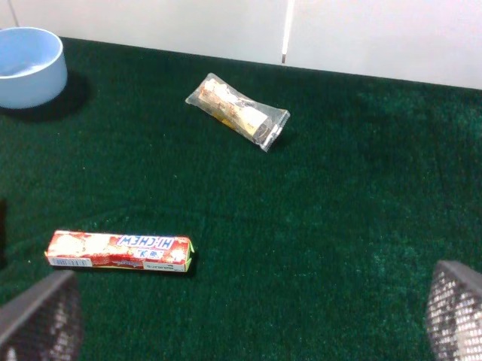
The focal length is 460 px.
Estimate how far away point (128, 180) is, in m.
0.50
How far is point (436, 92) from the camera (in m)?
0.64
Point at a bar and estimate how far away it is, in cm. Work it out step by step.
Position in the image: (119, 250)
Opposite edges: (48, 247), (191, 254)
Apparent span = √((191 - 48)² + (254 - 247)²) = 143 px
Actual span ≈ 13.0 cm
Depth = focal length × actual span / apparent span = 460 × 13.0 / 143 = 41.8 cm
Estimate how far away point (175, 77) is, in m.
0.63
